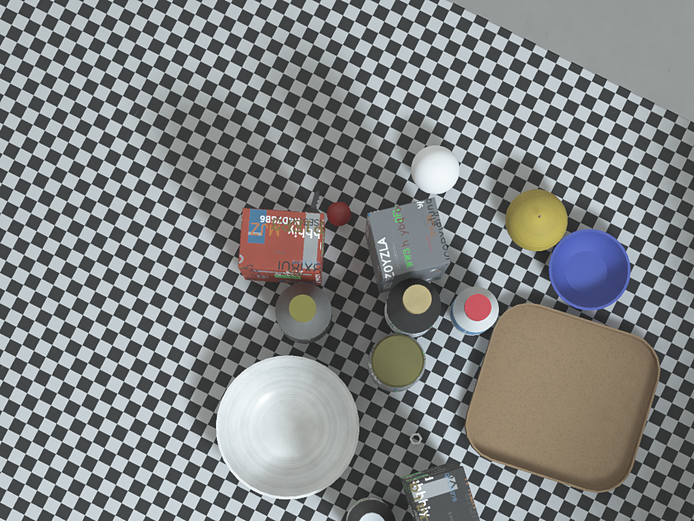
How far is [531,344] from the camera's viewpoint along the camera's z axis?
7.202 feet

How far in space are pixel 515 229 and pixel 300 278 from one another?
25.5 centimetres

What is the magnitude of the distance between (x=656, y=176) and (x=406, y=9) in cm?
35.6

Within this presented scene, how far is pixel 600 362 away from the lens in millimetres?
2193

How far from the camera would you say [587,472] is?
218.1 centimetres

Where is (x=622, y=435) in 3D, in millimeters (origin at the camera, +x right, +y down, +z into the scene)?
(321, 204, 2185)

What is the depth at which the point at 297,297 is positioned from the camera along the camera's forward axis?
2.06 meters

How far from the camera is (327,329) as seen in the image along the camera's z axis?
217.2cm

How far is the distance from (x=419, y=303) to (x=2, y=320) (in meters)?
0.53

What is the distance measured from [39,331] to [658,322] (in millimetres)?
726

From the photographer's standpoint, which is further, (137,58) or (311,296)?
(137,58)

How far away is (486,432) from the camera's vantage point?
7.169 feet

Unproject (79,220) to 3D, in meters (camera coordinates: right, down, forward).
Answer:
(-0.316, -0.047, 2.211)

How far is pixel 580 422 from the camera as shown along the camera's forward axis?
7.174 ft

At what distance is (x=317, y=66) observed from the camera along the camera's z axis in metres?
2.23

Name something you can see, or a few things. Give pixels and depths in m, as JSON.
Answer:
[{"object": "tray", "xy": [562, 397], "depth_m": 2.189}, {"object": "ball", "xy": [338, 213], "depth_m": 2.183}]

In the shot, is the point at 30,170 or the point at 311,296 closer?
the point at 311,296
